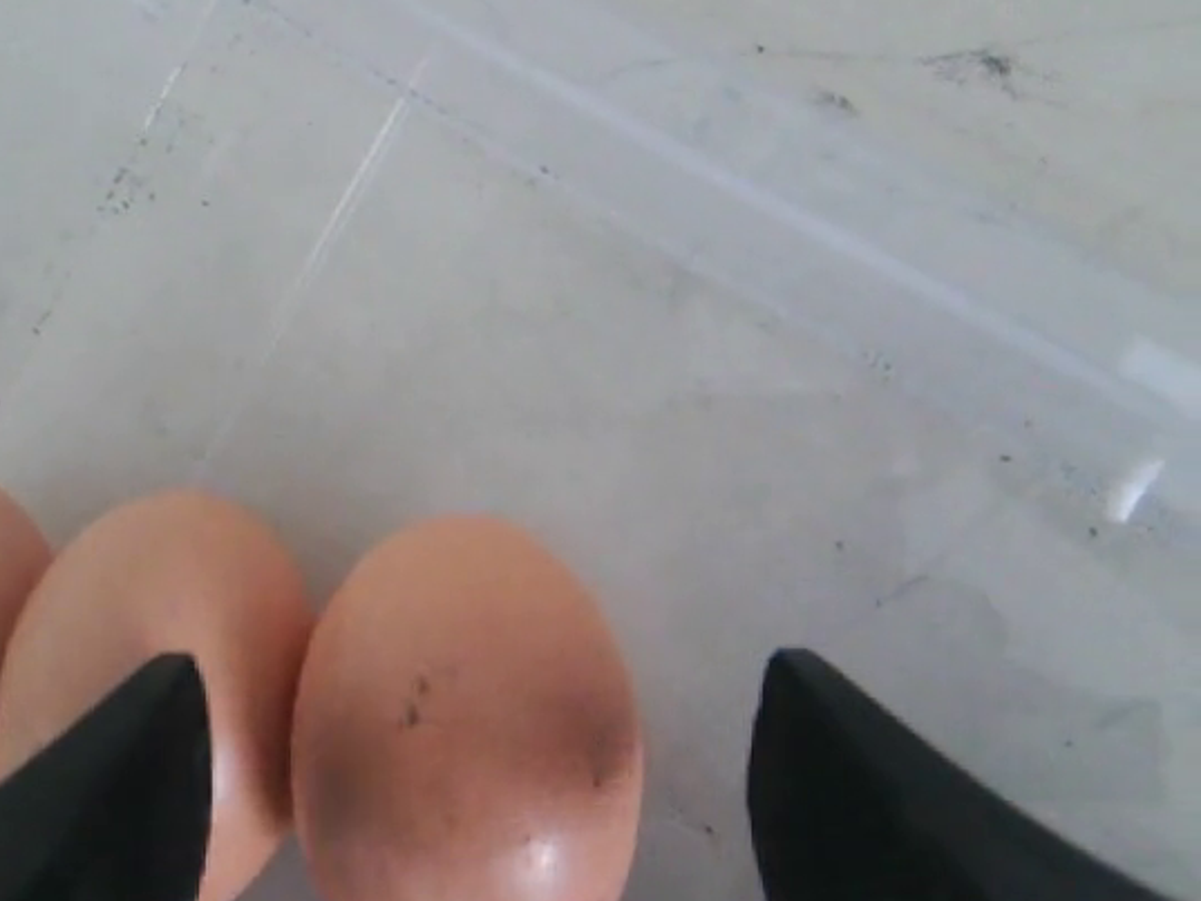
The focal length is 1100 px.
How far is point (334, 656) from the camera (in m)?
0.128
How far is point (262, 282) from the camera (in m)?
0.182
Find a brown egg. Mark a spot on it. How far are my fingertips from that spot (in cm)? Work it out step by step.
Where the fingertips would meet: at (477, 729), depth ~ 12.0 cm
Brown egg: at (468, 752), depth ~ 11.8 cm
Ahead = object depth - fingertip depth = 11.8 - 12.0 = -0.2 cm
Right of the fingertips ~ -0.1 cm
Down from the fingertips ~ 0.2 cm
Distance = sqrt(ahead**2 + right**2 + down**2) = sqrt((-0.2)**2 + (-0.1)**2 + 0.2**2) = 0.3 cm
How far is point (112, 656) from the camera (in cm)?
13.6
